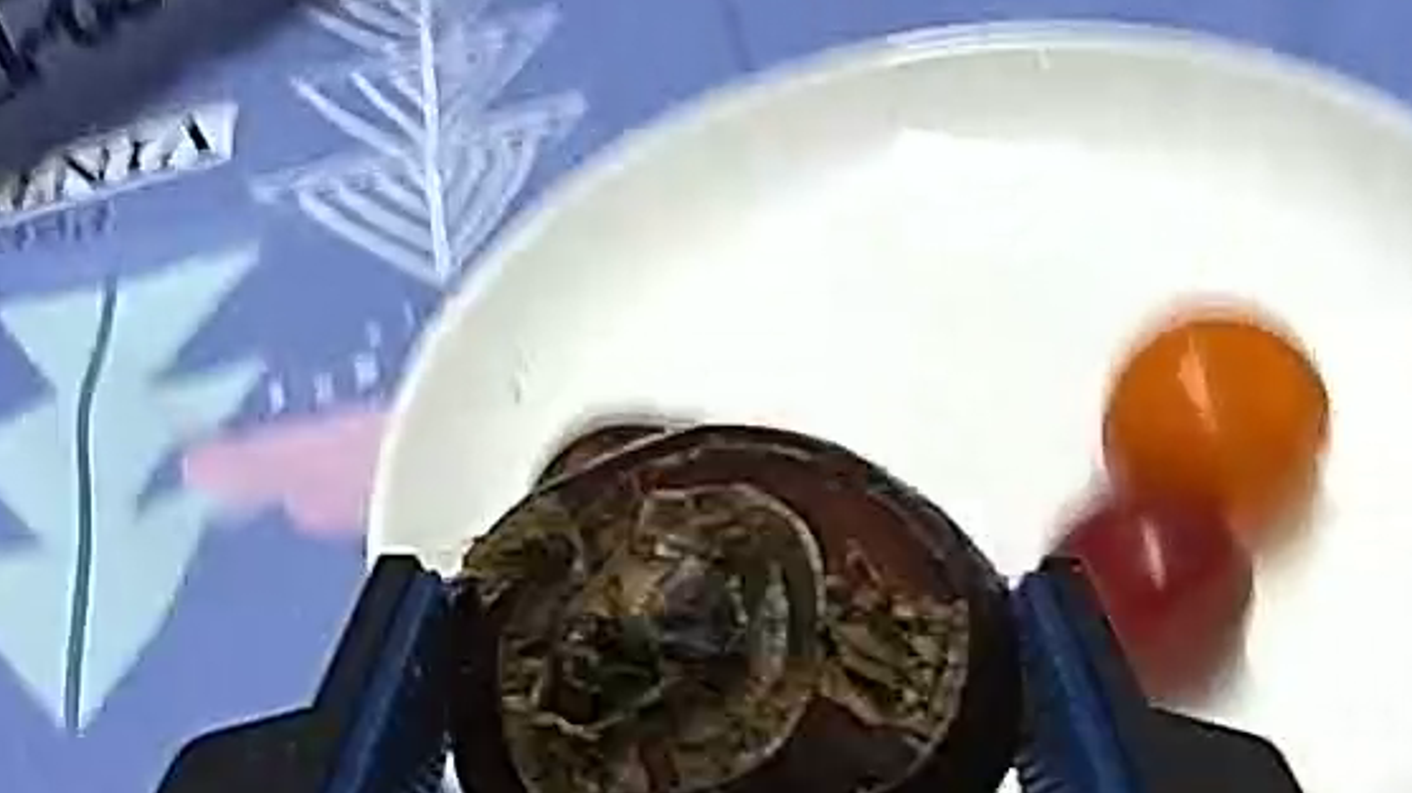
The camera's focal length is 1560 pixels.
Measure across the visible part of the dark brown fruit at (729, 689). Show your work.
Physical size ≈ 4.1 cm
Opposite edges: (452, 701), (1014, 678)
Size in pixels = √((1014 - 452)² + (701 - 678)²) = 562 px
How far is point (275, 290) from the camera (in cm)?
43.0
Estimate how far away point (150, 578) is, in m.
0.349
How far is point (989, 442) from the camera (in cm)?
33.0
